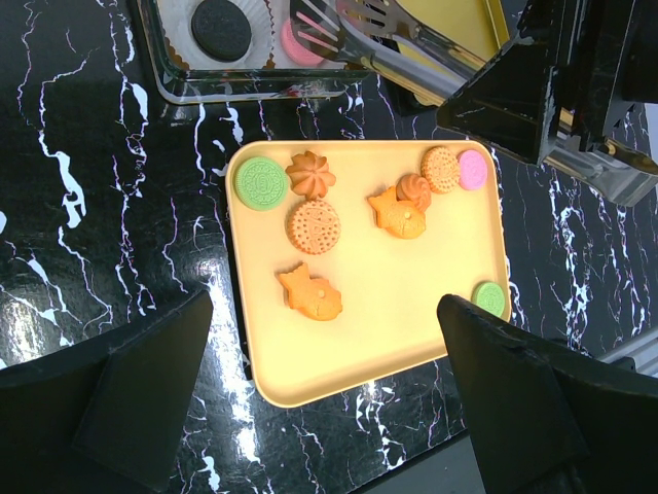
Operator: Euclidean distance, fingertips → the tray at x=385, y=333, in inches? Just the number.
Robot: 10.0
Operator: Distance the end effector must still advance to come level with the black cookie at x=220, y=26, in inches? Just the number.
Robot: 9.9
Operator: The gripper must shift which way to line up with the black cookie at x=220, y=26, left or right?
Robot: left
